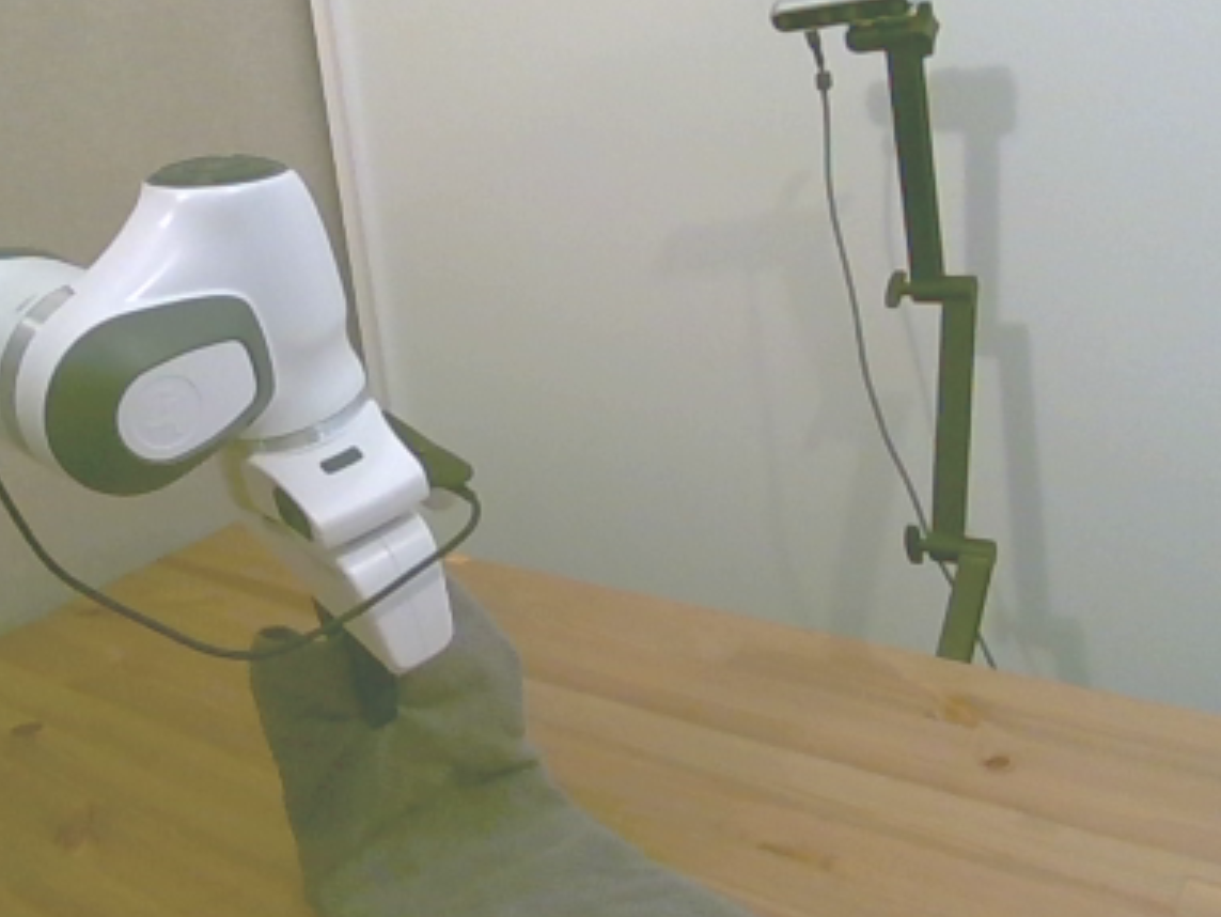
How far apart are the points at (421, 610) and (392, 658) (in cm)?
2.8
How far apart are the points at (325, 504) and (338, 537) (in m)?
0.02
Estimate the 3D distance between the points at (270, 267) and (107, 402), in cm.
10.2
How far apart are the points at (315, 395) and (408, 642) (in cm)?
13.1
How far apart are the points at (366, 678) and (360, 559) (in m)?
0.14
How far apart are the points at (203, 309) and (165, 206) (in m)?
0.05
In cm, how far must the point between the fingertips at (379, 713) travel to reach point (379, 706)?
1.9
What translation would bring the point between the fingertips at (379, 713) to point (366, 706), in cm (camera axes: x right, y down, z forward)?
-0.6, -1.0, -2.1
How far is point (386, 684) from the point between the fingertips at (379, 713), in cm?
3.3
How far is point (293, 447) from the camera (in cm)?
63.1
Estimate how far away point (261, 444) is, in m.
0.63
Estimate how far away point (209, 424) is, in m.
0.57
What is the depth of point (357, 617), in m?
0.65
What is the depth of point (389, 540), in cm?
62.1
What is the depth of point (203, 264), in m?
0.58
